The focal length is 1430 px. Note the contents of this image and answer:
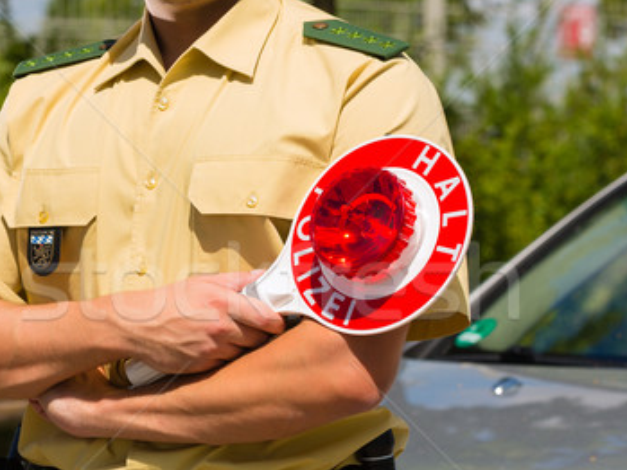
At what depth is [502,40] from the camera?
8851 mm

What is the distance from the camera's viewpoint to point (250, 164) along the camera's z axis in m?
1.85

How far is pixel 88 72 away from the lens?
6.88 feet

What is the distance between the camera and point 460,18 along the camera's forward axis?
960cm

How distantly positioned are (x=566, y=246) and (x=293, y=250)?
1882mm

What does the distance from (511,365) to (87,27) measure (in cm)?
597

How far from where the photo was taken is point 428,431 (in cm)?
260

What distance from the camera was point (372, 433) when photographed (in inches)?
73.8

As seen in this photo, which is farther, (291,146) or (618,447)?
(618,447)

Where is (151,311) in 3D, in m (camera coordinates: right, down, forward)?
(-0.21, 0.10, 1.82)

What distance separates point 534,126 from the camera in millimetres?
8138

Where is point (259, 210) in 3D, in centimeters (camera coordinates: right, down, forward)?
(-7, -3, 185)

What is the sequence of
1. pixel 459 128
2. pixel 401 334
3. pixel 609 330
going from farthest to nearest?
pixel 459 128 → pixel 609 330 → pixel 401 334

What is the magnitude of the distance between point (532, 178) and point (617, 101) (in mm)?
973

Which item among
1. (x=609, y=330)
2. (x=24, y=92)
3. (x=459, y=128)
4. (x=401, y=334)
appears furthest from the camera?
(x=459, y=128)

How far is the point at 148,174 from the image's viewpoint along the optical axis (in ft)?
6.39

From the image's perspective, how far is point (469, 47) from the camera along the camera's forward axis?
8.84m

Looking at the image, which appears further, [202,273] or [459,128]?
[459,128]

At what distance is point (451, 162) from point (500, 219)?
231 inches

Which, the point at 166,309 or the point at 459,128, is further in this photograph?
the point at 459,128

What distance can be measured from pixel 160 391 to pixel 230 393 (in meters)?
0.11

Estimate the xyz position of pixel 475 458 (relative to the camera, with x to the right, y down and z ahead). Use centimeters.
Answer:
(28, 38, 245)

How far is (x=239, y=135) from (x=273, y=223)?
0.13 m
